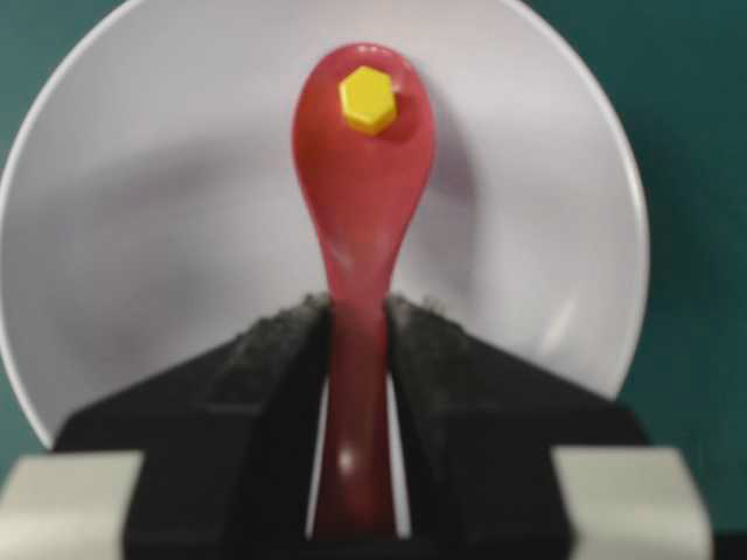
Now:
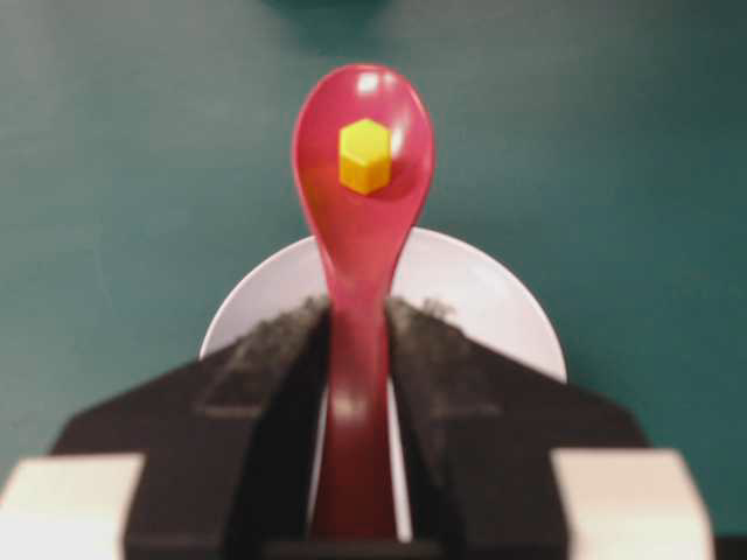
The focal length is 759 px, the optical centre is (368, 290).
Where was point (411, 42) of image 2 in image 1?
out of view
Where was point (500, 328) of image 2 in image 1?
[523, 134]
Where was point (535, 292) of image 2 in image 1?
[584, 42]
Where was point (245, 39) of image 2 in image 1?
out of view
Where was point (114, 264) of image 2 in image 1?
out of view
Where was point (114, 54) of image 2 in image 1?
out of view
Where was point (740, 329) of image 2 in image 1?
out of view
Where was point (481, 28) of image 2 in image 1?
out of view
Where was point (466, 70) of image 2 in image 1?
out of view
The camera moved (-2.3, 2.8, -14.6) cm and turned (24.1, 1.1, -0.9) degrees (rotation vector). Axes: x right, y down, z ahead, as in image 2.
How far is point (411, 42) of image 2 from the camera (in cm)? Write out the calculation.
Match in image 1: out of view, so can't triangulate
Depth by eye ≈ 52.8 cm
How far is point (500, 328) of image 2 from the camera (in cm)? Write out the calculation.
Match in image 1: (523, 134)
Lens distortion: small
Without the rotation = (523, 134) rotated by (-24.1, -1.1, 0.9) degrees = (508, 460)
Disparity in y = 460 − 328 = 132 px
Pixels from centre = 460 − 290 = 170 px
Depth = (focal length × move down − pixels from centre × move ahead) / disparity = (759 × 2.8 − 170 × (-14.6)) / 132 = (2125.2 − (-2482)) / 132 = 4607.2 / 132 = 34.9 cm
